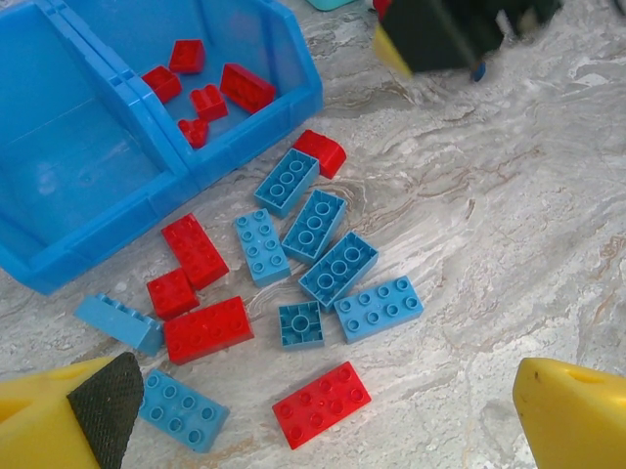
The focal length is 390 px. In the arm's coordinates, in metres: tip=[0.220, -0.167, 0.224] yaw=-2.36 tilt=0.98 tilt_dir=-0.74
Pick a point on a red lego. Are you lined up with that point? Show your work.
Red lego: pixel (321, 404)
Going straight down, the gripper lands at: (342, 433)
Error right in the picture ≈ -0.014 m
Error up in the picture ≈ 0.017 m
Picture right, in the arm's axes = (cos(yaw), sin(yaw)) = (cos(-2.36), sin(-2.36)) = (-0.710, -0.704)
Picture up, in the arm's axes = (-sin(yaw), cos(yaw)) = (0.704, -0.710)
Move = error right · picture right + error up · picture up = -0.014 · (-0.710, -0.704) + 0.017 · (0.704, -0.710) = (0.022, -0.002) m
New position = tip + move = (0.220, -0.167) + (0.022, -0.002) = (0.242, -0.169) m
Distance to move = √(0.022² + (-0.002)²) = 0.022 m
Lined up (within 0.02 m)? 0.022 ≥ 0.02, so no
